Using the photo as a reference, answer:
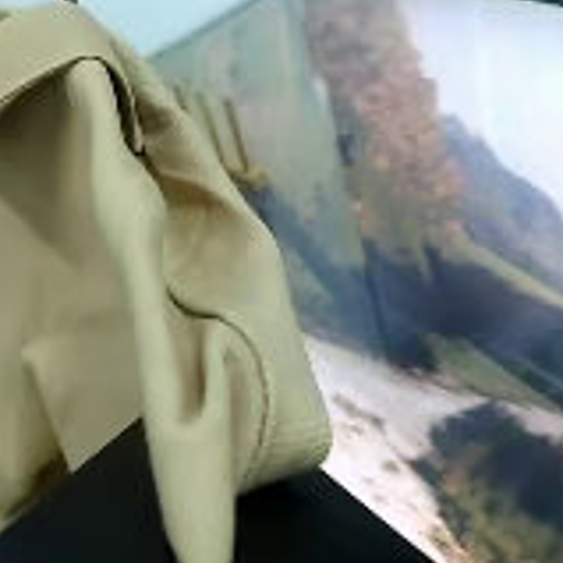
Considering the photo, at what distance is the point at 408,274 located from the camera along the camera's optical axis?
2.199 feet

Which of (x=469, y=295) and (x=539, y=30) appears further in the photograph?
(x=539, y=30)

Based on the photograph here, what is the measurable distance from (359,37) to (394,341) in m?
0.505

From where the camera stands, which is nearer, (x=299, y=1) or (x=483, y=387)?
(x=483, y=387)

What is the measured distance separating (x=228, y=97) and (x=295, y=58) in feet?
0.332

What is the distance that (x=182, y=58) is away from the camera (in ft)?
3.520

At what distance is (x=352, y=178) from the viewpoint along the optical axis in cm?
78.4

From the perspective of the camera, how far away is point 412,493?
1.700ft

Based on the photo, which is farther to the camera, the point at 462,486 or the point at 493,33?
the point at 493,33

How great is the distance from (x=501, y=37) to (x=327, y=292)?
40.9cm

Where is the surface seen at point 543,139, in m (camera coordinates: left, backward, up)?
(-0.232, -0.760, 0.126)

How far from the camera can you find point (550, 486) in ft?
1.645

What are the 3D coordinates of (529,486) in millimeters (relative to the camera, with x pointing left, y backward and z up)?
(-149, -504, -124)

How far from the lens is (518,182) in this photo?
72.5 cm

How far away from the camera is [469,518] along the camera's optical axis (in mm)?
496

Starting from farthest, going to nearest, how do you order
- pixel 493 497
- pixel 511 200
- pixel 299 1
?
pixel 299 1
pixel 511 200
pixel 493 497

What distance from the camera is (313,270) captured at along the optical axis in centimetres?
70.0

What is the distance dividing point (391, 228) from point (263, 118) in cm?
25.6

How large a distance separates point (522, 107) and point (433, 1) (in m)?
0.275

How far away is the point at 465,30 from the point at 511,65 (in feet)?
0.334

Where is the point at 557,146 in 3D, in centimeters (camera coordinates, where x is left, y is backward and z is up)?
(-24.0, -75.0, 11.7)

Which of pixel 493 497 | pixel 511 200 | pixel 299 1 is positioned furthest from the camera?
pixel 299 1

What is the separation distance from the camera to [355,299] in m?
0.663
